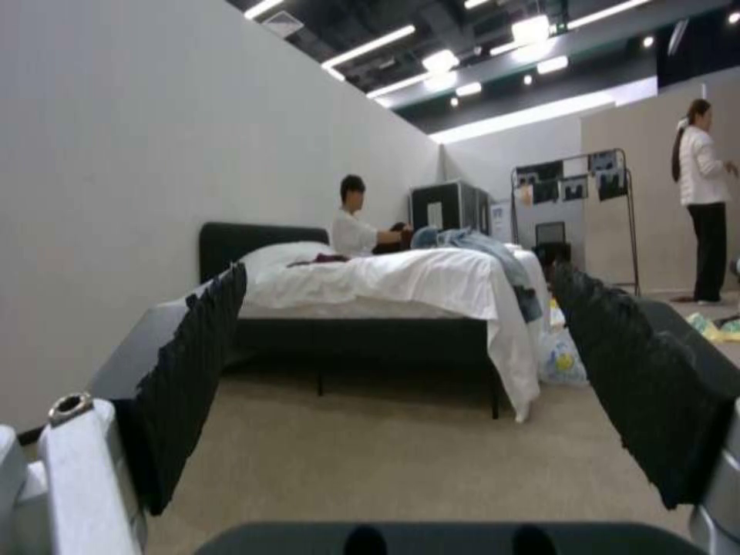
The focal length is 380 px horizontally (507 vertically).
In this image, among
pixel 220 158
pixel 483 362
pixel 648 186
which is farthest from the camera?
pixel 648 186

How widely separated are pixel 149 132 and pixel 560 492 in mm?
2613

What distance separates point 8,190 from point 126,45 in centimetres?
92.0

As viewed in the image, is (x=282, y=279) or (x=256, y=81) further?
(x=256, y=81)

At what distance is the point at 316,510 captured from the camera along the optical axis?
3.672 feet

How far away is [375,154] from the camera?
500.6cm

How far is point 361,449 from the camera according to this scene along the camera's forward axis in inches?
57.95

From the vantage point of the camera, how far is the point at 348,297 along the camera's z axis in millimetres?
1985

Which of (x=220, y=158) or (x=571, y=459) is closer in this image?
(x=571, y=459)

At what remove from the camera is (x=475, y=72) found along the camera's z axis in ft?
26.070

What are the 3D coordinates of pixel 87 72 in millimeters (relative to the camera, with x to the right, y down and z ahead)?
(-1590, -847, 2088)

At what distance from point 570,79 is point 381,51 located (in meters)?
4.035

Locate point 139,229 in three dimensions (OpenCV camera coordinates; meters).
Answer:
(-1.432, -0.208, 2.298)

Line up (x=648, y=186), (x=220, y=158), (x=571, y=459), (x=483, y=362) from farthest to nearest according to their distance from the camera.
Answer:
1. (x=648, y=186)
2. (x=220, y=158)
3. (x=483, y=362)
4. (x=571, y=459)

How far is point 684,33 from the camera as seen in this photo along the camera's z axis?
7.042 meters

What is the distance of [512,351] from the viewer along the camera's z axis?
154.5cm

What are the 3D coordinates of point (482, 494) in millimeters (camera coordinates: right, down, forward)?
(330, 492, 1115)

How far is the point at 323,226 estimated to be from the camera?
3951 millimetres

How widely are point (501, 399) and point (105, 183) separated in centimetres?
230.4

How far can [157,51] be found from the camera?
2.444 m

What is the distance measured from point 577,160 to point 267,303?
432.2 cm

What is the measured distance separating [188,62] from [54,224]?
47.87 inches
